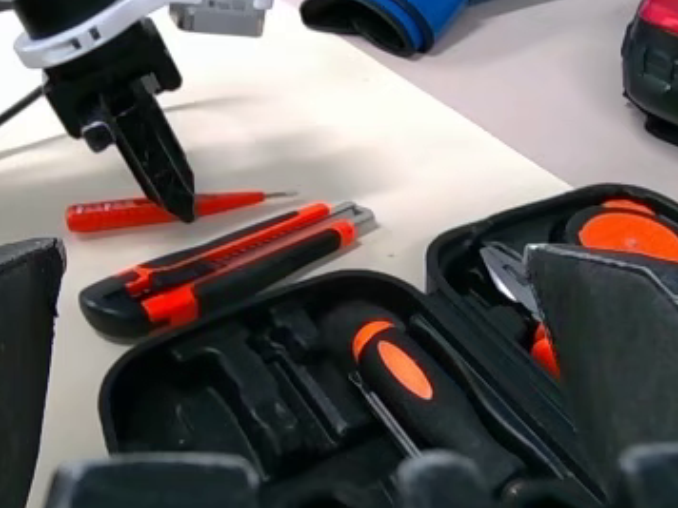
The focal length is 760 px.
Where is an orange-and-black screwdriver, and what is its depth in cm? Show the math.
Position in the image: (431, 406)
Endpoints: (399, 420), (446, 373)
Span in the image = sqrt((446 - 399)**2 + (420 - 373)**2) = 66 px
Actual span ~ 2.5 cm
Depth = focal length * actual span / span in the image = 760 * 2.5 / 66 = 28.8 cm
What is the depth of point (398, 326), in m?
0.309
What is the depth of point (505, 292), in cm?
31.2
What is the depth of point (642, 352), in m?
0.076
